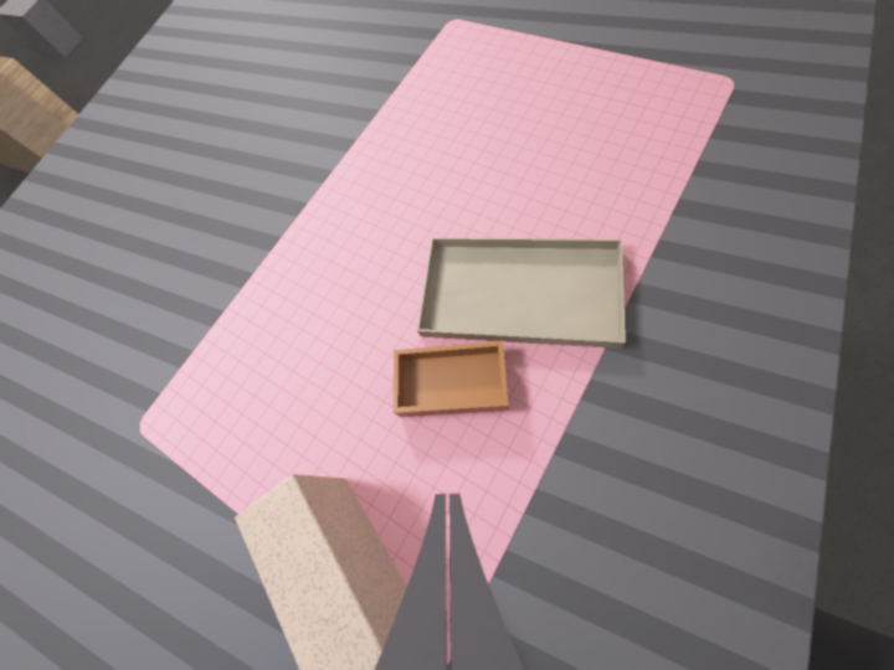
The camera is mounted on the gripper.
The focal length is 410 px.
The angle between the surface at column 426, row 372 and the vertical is 90°.
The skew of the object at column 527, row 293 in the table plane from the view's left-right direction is 7°.
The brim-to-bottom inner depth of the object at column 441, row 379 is 17 mm.
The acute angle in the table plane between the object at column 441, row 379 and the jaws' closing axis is 1°.
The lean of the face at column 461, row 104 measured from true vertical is 90°.
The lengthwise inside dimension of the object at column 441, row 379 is 76 mm.
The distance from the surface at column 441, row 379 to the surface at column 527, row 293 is 98 mm.
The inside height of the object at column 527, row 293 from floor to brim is 12 mm.
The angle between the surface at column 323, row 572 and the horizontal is 0°.
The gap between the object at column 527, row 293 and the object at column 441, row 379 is 6 mm.
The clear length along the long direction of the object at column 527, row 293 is 151 mm.
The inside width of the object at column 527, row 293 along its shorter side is 84 mm.
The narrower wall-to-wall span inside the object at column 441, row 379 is 41 mm.
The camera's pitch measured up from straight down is 23°.
